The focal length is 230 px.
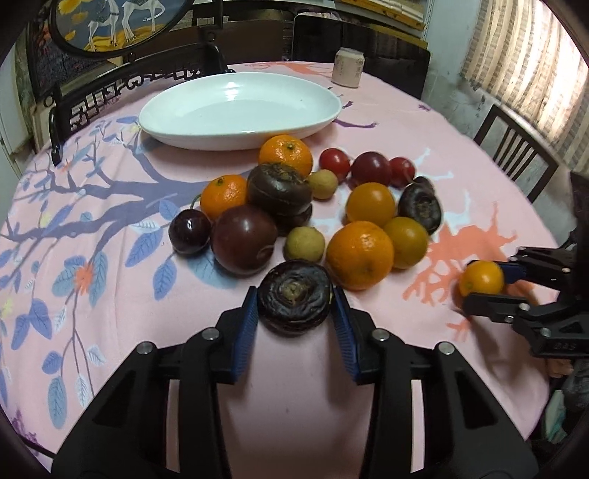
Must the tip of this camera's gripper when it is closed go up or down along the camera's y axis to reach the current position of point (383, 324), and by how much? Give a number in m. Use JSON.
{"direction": "down", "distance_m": 0.021}

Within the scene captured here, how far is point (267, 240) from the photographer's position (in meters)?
0.124

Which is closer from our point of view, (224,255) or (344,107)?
(224,255)

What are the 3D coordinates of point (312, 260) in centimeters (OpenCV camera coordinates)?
(1.1, 1.6, 13.6)

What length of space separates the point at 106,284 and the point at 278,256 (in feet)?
0.417

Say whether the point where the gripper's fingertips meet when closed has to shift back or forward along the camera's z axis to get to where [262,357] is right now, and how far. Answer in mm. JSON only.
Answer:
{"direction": "back", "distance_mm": 23}

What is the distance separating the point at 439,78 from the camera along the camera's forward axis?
1050mm

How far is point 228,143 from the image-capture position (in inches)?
6.85

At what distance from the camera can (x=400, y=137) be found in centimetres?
28.0

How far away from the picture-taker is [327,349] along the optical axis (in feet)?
0.373

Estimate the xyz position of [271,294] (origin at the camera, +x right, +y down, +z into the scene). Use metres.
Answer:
(-0.011, 0.030, 0.108)

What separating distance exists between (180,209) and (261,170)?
0.260 ft

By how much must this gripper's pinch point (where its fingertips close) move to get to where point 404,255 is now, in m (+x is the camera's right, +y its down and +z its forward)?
(0.070, -0.021, 0.002)

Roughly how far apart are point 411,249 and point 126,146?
319 millimetres

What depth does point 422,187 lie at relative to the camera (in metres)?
0.164

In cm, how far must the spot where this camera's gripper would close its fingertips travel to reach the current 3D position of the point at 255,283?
2.4

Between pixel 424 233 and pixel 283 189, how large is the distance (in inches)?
3.85

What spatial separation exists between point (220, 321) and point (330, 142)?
22.1cm

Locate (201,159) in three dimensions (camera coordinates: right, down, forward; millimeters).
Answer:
(-91, -73, 200)

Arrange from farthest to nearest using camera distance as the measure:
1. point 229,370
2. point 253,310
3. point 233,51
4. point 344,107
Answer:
1. point 233,51
2. point 344,107
3. point 253,310
4. point 229,370

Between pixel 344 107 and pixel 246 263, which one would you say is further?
pixel 344 107

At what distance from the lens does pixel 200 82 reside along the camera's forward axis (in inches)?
11.22

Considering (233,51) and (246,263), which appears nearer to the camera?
(246,263)

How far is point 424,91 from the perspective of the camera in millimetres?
1205

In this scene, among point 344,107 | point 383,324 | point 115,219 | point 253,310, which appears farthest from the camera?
point 344,107

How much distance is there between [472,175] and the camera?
25.3 cm

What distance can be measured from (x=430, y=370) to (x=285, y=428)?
3.04 inches
